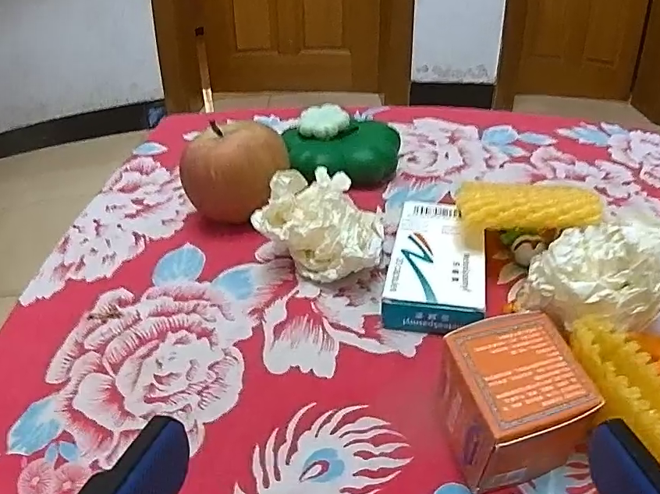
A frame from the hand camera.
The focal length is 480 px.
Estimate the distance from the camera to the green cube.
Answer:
I'd need a view that shows the green cube, and this one doesn't.
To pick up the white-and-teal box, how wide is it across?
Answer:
4.9 centimetres
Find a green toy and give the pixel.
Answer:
343,146
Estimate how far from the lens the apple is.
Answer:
26.3 centimetres
